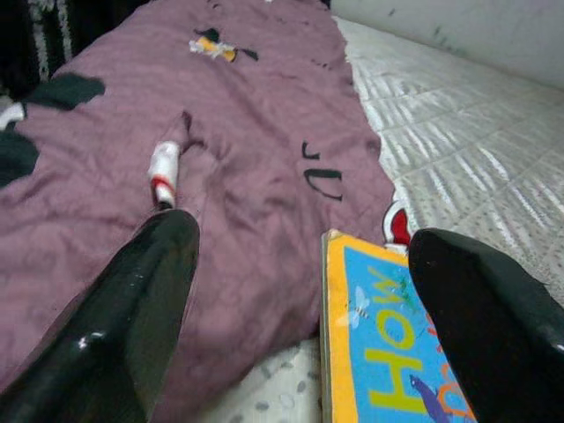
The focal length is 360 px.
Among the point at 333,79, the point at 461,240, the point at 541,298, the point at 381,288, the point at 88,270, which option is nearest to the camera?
the point at 541,298

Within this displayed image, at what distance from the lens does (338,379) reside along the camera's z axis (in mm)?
212

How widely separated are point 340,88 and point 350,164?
26.9 centimetres

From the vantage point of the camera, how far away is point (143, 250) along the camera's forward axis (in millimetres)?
72

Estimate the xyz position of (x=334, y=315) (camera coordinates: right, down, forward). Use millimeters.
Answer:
(33, 72, 244)

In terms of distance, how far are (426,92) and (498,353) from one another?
0.871 metres

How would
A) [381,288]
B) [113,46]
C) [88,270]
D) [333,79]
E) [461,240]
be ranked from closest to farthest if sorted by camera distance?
[461,240]
[88,270]
[381,288]
[113,46]
[333,79]

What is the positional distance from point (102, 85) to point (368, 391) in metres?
0.406

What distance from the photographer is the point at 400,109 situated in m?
0.690

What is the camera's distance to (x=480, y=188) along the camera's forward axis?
1.734 ft

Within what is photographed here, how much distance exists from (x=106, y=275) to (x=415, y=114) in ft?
2.346

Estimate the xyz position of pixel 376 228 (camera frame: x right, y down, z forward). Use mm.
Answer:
(86, 17, 339)

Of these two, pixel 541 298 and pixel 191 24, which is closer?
pixel 541 298

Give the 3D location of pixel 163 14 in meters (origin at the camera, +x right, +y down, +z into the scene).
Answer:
(-0.225, -0.361, 0.654)

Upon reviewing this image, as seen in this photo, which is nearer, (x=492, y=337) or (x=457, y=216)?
(x=492, y=337)

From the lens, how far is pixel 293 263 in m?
0.224

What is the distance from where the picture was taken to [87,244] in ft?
0.698

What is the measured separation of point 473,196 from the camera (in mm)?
500

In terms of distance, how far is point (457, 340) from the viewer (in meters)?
0.077

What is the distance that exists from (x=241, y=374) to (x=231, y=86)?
0.408 m

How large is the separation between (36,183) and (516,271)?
290 mm

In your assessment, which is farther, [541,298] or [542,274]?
[542,274]

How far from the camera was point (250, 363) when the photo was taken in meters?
0.166
